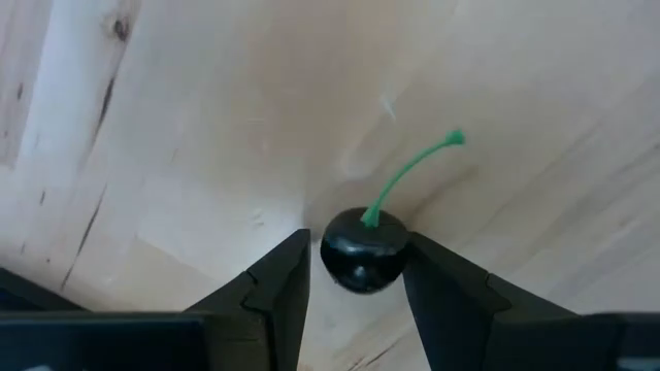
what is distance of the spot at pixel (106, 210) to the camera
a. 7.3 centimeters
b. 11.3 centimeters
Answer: b
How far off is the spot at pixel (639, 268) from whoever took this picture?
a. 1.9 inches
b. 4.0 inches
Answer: b
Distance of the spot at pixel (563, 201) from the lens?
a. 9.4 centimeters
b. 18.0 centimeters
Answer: a
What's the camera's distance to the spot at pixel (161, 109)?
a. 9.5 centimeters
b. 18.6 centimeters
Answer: a
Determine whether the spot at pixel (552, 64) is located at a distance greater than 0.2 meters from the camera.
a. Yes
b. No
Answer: b
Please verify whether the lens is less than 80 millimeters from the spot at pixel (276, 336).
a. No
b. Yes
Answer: b
